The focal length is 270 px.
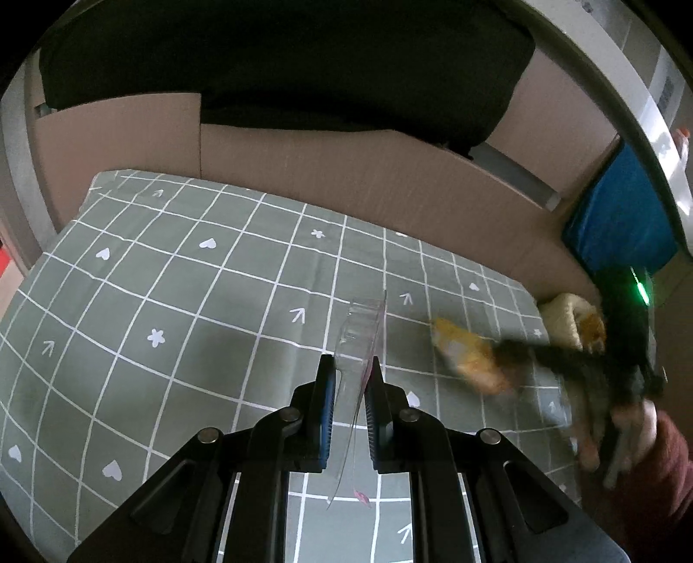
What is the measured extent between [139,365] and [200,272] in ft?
0.297

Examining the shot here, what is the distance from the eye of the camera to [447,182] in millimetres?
257

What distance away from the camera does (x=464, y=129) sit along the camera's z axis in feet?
0.649

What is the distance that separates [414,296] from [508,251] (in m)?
0.180

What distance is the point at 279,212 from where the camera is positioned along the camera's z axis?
26.6 cm

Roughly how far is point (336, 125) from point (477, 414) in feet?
0.940

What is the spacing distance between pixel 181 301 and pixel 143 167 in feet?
0.803

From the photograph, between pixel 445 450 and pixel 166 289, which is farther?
pixel 166 289

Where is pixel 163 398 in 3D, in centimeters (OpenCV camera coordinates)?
(-11.2, 6.6, 12.6)

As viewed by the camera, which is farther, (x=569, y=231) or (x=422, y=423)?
(x=569, y=231)

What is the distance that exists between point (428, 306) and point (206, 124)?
0.306m

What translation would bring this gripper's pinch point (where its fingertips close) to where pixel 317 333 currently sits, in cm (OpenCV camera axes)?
(-2.0, -0.4, 6.2)

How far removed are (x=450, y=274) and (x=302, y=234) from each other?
17.1 cm

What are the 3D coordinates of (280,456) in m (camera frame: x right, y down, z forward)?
(-0.017, 0.045, 0.061)

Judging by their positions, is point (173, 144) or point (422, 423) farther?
point (173, 144)

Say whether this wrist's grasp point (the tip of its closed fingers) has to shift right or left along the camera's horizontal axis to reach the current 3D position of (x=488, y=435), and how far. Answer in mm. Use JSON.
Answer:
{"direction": "right", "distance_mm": 45}

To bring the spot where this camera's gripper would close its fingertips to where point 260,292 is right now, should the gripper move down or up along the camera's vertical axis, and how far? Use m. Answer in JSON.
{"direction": "up", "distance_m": 0.034}

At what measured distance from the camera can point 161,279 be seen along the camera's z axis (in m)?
0.175

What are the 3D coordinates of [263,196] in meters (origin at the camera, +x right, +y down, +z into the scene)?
(-0.092, -0.106, 0.276)

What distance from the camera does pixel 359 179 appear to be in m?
0.267

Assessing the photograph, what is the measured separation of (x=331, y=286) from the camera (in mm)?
226

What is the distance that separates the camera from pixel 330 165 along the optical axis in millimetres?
258

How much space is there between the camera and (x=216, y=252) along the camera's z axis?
0.691 ft

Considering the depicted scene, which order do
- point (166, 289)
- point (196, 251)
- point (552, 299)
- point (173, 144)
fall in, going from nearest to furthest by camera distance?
point (166, 289) < point (196, 251) < point (173, 144) < point (552, 299)

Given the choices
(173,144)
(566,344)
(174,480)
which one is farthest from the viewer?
(566,344)

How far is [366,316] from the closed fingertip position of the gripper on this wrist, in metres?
0.027

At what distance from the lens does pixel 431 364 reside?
20.5cm
